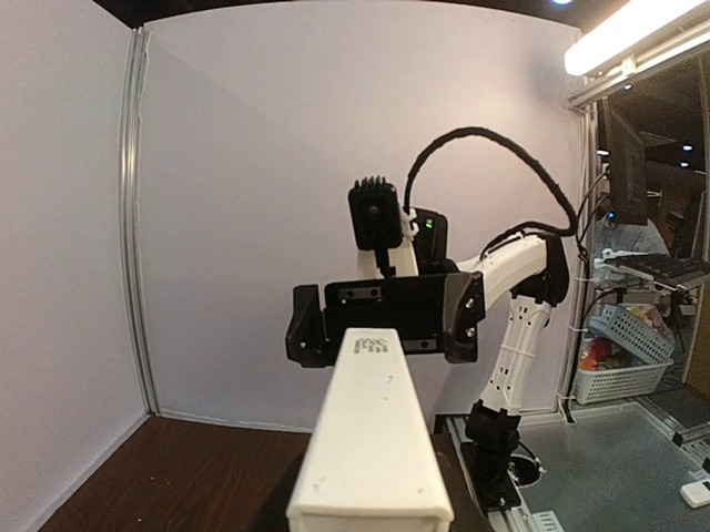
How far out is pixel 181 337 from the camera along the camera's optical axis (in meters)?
0.797

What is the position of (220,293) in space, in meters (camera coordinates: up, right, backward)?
(-0.034, -0.316, -0.776)

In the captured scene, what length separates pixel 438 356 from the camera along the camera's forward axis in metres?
0.786

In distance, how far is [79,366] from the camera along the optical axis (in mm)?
577

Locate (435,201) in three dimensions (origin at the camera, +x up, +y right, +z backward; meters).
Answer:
(0.153, 0.141, -0.727)

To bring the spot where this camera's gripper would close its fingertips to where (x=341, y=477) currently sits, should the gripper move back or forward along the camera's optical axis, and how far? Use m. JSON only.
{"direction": "back", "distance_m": 0.029}

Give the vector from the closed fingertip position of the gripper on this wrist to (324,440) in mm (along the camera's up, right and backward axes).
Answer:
(16, -10, 14)

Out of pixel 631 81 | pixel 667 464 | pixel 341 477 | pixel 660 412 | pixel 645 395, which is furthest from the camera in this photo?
pixel 645 395

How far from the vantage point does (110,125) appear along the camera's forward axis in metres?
0.653

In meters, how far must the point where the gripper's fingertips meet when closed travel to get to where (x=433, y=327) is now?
0.201

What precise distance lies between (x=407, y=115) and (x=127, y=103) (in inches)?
25.49

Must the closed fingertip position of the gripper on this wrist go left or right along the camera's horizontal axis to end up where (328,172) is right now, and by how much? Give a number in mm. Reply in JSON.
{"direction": "left", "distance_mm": 73}

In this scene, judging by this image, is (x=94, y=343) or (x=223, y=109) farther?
(x=223, y=109)

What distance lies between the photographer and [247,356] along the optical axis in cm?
79.3

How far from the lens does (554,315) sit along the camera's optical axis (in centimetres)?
75.9

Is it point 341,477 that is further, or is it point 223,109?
point 223,109

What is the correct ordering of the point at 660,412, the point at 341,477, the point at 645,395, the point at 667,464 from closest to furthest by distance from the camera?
the point at 341,477 → the point at 667,464 → the point at 660,412 → the point at 645,395

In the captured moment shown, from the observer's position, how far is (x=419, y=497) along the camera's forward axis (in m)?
0.057

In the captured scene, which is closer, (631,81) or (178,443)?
(631,81)

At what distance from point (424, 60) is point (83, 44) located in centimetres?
71.4

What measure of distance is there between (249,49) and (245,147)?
0.233 m

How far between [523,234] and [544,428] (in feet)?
1.573

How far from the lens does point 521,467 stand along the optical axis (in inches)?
23.54

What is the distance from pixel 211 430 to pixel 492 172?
2.678ft

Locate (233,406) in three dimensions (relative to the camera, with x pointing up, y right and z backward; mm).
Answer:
(-305, -311, -814)

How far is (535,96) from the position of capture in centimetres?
68.3

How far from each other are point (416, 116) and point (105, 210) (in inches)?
27.26
